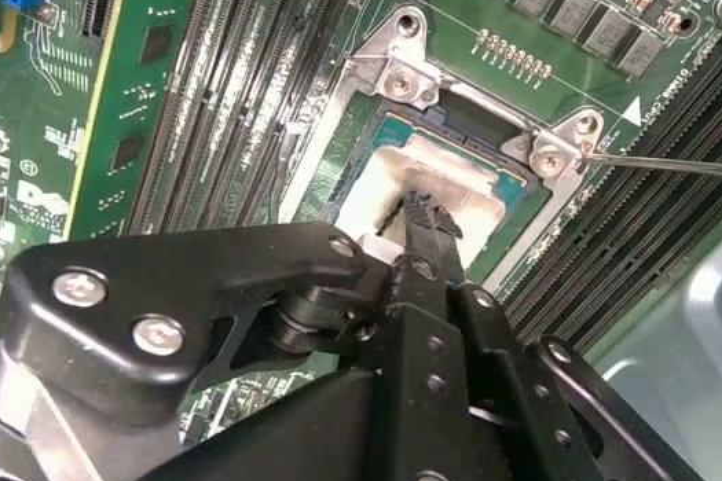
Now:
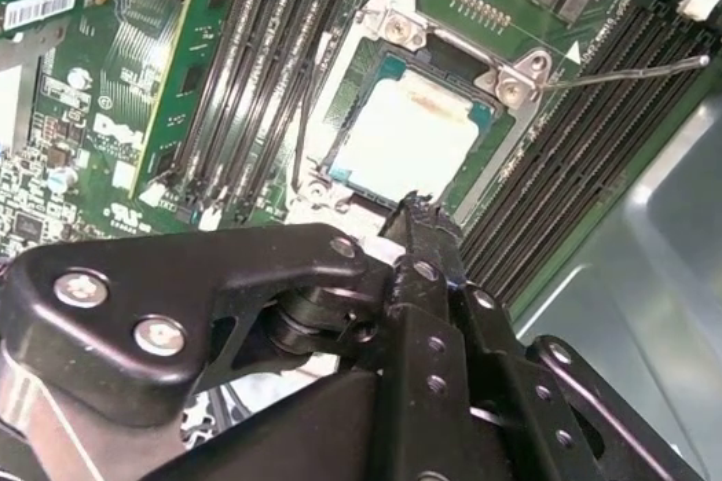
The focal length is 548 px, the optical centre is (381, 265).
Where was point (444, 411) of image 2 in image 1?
on the gripper
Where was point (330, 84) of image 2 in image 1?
[313, 149]
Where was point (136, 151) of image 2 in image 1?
hidden
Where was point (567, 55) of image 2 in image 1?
[624, 115]
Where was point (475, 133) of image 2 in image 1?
[500, 210]
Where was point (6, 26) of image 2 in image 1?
out of view
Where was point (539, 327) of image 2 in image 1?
hidden
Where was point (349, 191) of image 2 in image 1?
hidden
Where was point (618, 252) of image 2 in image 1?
[677, 355]
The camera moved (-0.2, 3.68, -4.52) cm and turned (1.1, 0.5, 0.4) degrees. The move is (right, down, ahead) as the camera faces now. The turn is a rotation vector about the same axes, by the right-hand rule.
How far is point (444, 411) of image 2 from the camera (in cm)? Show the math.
Same point in image 1: it moves with the camera, so can't triangulate
Depth by eye ≈ 7.7 cm
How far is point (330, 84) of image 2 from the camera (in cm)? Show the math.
Same point in image 1: (313, 149)
Lens distortion: small
With the camera's turn undone = (313, 149) rotated by (-1.1, -0.5, -0.4) degrees = (308, 160)
Shift in y = 160 − 84 = 76 px
Pixels from centre = 160 − 265 = -105 px
Depth = (focal length × move down − pixels from centre × move ahead) / shift = (548 × 3.68 − (-105) × (-4.52)) / 76 = (2016.64 − 474.6) / 76 = 1542.04 / 76 = 20.3 cm
